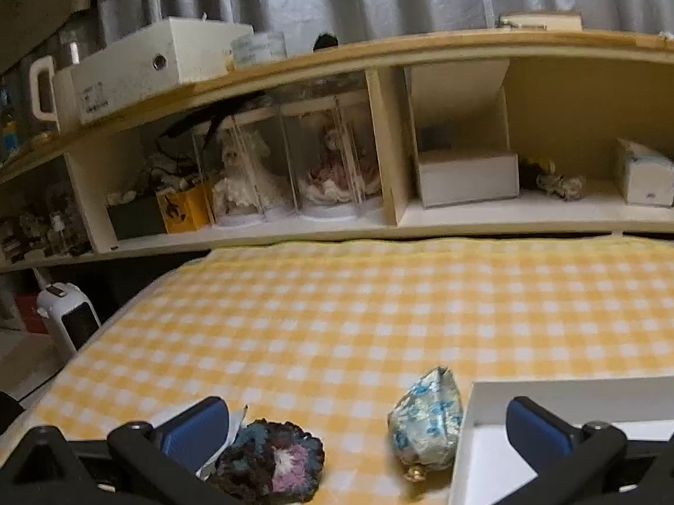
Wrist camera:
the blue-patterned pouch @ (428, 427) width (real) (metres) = 0.062
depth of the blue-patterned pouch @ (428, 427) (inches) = 12.4
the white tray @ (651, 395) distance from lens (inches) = 12.1
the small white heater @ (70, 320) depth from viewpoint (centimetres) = 73.4
